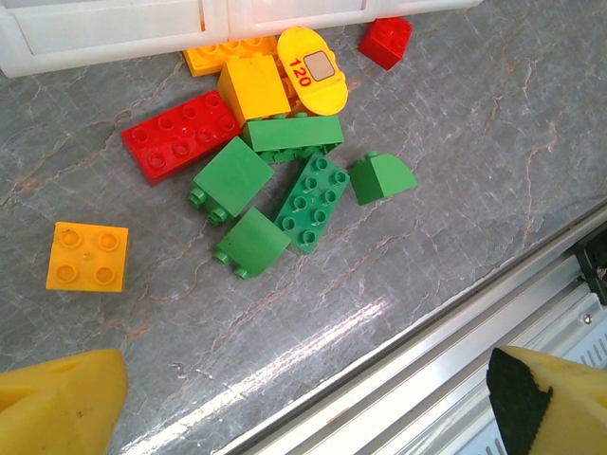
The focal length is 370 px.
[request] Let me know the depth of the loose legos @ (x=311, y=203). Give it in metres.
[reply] 0.246 metres
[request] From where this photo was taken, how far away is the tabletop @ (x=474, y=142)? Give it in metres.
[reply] 0.339 metres
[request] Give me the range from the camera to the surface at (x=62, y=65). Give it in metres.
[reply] 0.189 metres
